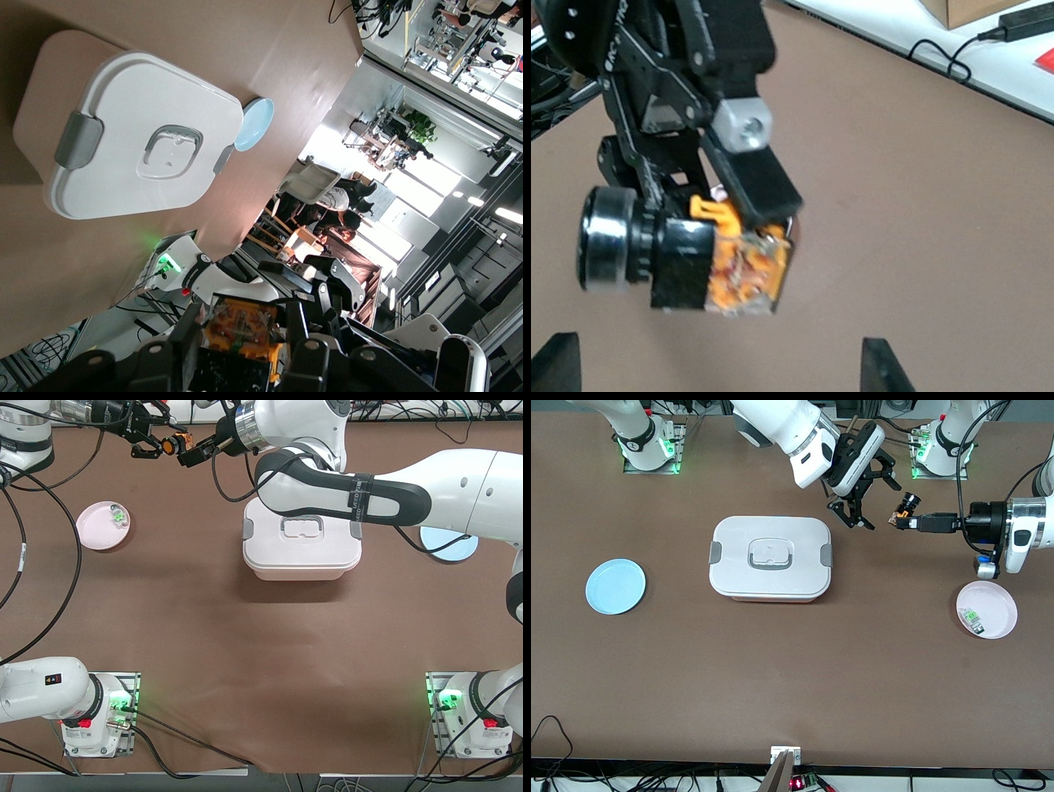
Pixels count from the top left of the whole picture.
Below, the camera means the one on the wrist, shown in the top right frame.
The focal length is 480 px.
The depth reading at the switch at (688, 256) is 7 in.
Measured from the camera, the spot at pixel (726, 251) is 8 in away.
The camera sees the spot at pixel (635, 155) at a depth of 10 in.
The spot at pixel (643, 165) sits 10 in from the camera.
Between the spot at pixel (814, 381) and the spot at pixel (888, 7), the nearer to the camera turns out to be the spot at pixel (814, 381).
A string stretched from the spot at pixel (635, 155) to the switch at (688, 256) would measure 3 in.
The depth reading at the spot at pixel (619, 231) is 7 in.
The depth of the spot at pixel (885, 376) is 5 in.
